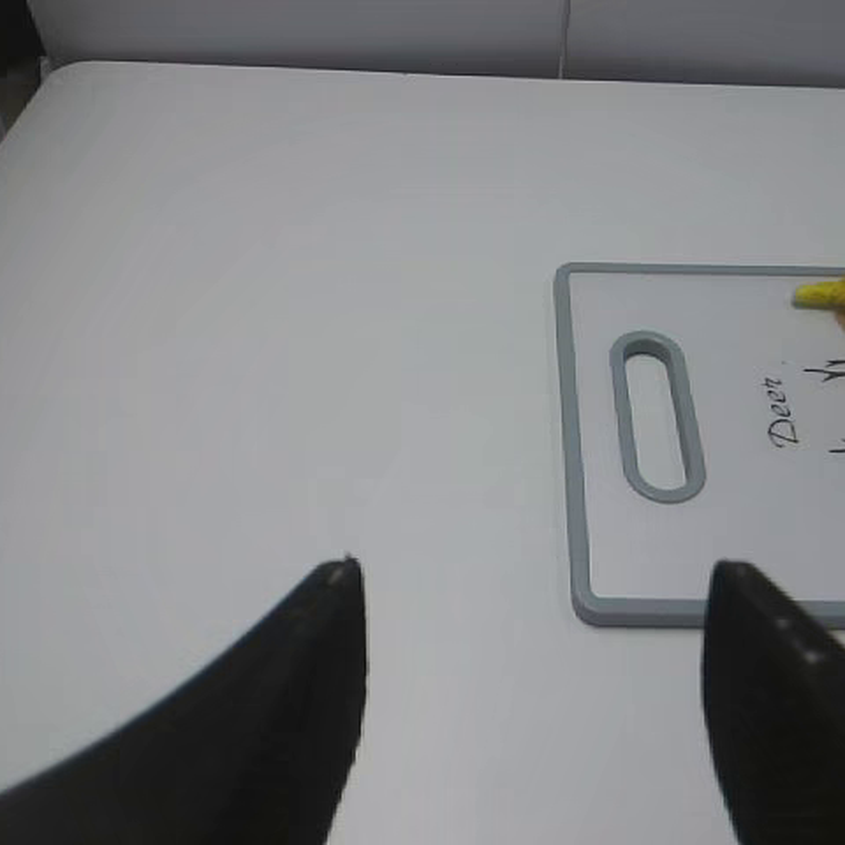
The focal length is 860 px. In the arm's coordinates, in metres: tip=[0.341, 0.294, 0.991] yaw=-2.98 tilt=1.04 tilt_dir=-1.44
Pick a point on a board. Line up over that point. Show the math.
Board: pixel (743, 511)
Going straight down, the gripper lands: below the picture
Gap right in the picture ≈ 0.113 m
Gap up in the picture ≈ 0.165 m
Picture right, in the arm's axes = (cos(yaw), sin(yaw)) = (cos(-2.98), sin(-2.98)) = (-0.987, -0.161)
Picture up, in the arm's axes = (-sin(yaw), cos(yaw)) = (0.161, -0.987)
Move = gap right × picture right + gap up × picture up = 0.113 × (-0.987, -0.161) + 0.165 × (0.161, -0.987) = (-0.085, -0.181) m
Goal = tip + move = (0.341, 0.294) + (-0.085, -0.181) = (0.256, 0.113) m
Distance to move = √((-0.085)² + (-0.181)²) = 0.200 m
Already lined up (within 0.02 m)? 0.200 ≥ 0.02, so no
